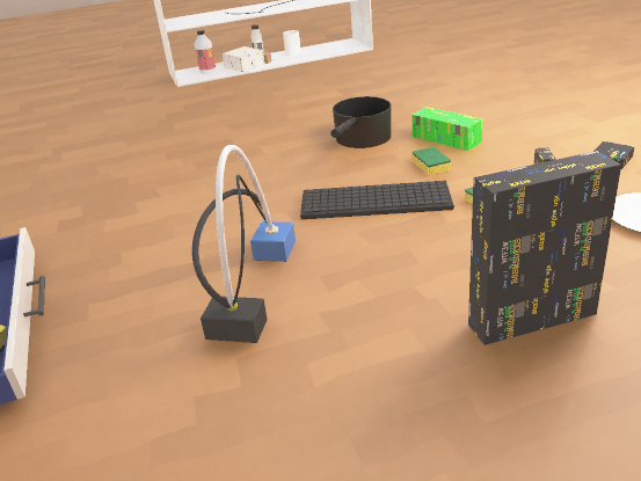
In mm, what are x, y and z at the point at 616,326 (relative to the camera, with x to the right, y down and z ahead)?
(507, 147, 1093)

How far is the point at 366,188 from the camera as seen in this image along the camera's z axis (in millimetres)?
1581

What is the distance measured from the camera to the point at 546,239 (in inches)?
39.47

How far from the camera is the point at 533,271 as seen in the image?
1.030m

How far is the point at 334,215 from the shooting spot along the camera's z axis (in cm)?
149.4

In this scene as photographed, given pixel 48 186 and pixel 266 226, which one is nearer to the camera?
pixel 266 226

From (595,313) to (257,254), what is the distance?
66.9cm

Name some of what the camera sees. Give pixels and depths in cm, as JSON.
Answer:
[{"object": "sponge", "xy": [431, 160], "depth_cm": 164.4}, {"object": "box", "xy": [539, 245], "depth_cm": 100.4}, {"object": "keyboard", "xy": [376, 199], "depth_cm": 152.5}]

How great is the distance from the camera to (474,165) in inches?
65.64

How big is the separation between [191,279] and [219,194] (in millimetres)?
332

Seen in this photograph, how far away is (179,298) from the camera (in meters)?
1.280

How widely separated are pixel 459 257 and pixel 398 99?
3.207 feet

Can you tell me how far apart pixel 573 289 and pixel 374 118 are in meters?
0.868

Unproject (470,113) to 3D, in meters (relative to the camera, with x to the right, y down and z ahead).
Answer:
(0.466, -0.398, 1.979)

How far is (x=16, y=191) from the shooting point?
1784 millimetres

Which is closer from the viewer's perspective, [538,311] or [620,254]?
[538,311]

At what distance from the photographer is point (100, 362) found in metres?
1.138

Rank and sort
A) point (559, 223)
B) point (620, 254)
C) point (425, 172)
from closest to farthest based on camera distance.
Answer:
point (559, 223)
point (620, 254)
point (425, 172)
